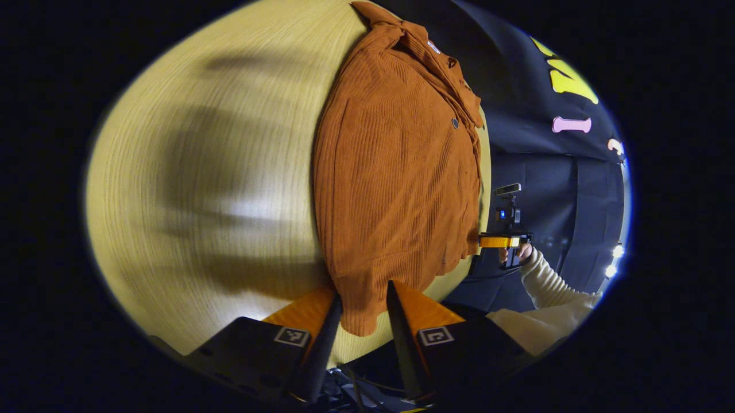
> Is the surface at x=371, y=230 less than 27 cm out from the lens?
Yes.
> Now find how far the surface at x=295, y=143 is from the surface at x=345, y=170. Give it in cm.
4.0 cm.
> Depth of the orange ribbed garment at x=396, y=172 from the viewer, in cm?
15.8 cm.
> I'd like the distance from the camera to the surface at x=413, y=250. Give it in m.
0.195 m.
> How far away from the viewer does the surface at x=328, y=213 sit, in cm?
12.0 cm.
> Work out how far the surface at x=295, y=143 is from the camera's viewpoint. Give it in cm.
10.5 cm.
